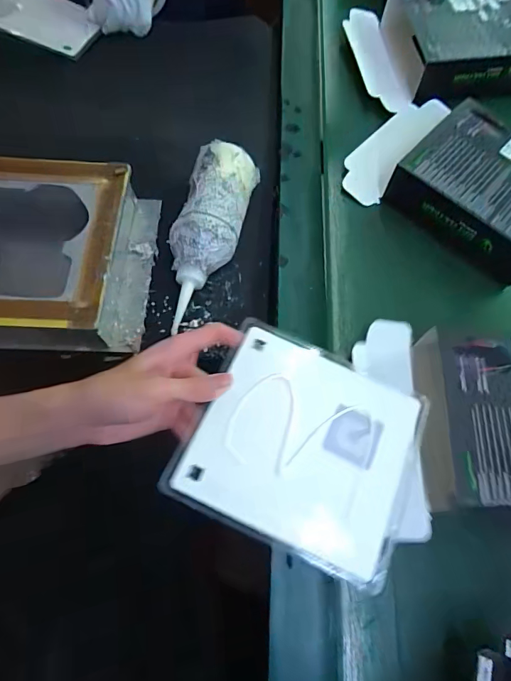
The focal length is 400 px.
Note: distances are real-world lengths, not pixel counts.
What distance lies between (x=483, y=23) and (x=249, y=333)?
1.819ft

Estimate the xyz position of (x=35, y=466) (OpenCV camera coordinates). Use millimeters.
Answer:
(-296, 171, 552)

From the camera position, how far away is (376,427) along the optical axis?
1.050 ft

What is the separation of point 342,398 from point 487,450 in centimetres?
12.9

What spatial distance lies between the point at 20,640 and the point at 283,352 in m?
0.35

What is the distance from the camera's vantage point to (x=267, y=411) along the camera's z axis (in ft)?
1.06

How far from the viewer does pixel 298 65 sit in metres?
0.55

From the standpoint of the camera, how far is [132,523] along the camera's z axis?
443 millimetres

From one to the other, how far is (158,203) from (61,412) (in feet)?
0.97

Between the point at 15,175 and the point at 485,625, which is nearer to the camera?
the point at 485,625

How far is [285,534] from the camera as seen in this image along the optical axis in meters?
0.29

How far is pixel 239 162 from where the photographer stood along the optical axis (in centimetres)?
44.5

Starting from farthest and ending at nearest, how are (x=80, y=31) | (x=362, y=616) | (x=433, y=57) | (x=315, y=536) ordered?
(x=80, y=31) > (x=433, y=57) > (x=362, y=616) > (x=315, y=536)

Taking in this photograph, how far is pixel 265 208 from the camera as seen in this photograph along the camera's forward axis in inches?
20.02

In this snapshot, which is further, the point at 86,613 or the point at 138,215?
the point at 138,215

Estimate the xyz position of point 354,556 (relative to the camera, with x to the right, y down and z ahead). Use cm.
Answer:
(7.0, 15.1, 27.8)

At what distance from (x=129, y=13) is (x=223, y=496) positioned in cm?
66.5

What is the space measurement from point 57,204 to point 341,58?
464 millimetres

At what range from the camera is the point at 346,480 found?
0.985 feet

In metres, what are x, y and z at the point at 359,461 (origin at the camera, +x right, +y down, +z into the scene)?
(0.081, 0.094, 0.307)

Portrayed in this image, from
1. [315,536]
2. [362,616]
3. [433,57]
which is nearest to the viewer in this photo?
[315,536]

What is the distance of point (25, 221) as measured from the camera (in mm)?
500

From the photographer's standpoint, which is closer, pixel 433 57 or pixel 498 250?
pixel 498 250
